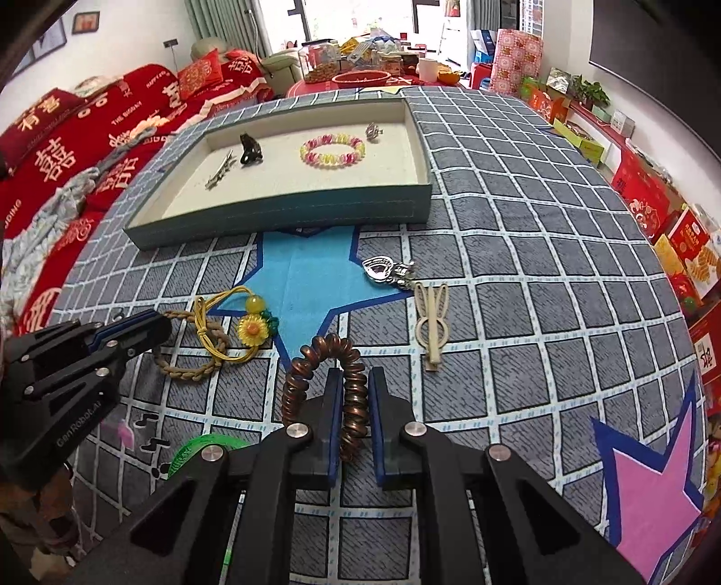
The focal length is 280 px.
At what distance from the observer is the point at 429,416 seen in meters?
0.126

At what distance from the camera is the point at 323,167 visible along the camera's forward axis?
0.244 metres

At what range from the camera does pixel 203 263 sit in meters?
0.203

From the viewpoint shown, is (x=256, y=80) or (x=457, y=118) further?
(x=256, y=80)

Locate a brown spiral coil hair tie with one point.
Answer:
(349, 396)

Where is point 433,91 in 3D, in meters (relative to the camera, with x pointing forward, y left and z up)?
(0.374, -0.147, 0.393)

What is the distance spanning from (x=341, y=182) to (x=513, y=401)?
0.700 ft

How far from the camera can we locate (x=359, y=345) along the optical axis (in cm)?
15.1

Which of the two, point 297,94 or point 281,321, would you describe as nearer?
point 281,321

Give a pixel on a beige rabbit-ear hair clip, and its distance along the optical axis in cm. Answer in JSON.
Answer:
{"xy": [432, 324], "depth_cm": 14.8}

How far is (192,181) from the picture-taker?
0.937 ft

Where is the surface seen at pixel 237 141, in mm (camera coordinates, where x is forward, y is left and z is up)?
(318, 164, 237)

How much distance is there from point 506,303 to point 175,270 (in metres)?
0.255

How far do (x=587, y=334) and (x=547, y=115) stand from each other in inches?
88.81

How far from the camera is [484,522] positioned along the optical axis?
0.157 feet

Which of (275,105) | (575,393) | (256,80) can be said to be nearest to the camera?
(575,393)

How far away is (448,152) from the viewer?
0.801ft

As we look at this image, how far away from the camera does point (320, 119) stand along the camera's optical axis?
0.969ft

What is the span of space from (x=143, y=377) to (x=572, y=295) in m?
0.310

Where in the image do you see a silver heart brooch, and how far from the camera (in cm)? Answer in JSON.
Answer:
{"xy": [383, 269], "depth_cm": 17.0}
